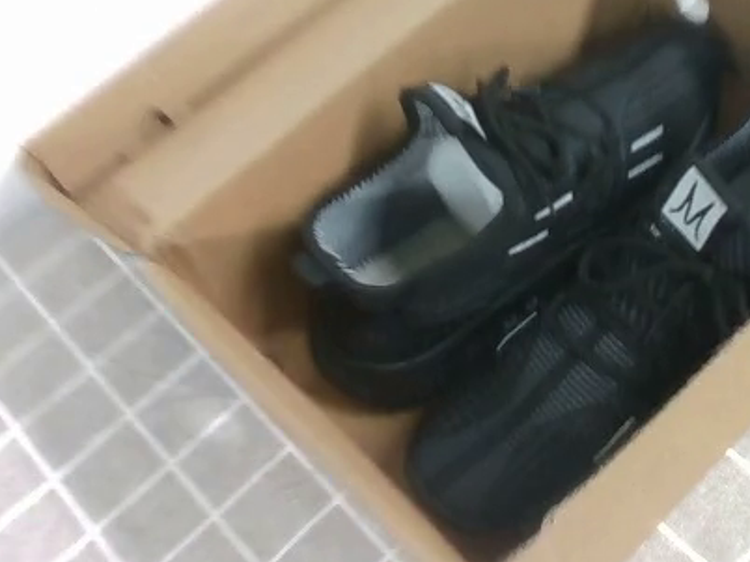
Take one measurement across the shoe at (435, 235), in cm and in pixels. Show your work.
Real size ≈ 23.7 cm
Endpoints: (315, 359), (627, 39)
Apparent size = √((627 − 315)² + (359 − 39)²) = 447 px
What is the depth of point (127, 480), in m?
0.571
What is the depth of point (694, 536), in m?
0.504
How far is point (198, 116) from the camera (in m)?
0.580
